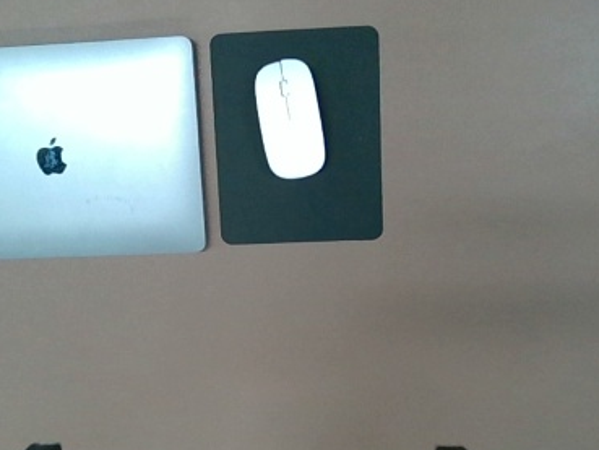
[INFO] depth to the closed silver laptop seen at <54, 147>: 63 centimeters
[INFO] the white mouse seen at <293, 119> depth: 60 centimeters
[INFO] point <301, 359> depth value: 66 centimeters
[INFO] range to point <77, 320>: 66 centimeters
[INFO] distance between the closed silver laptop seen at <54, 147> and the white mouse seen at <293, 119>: 24 centimeters
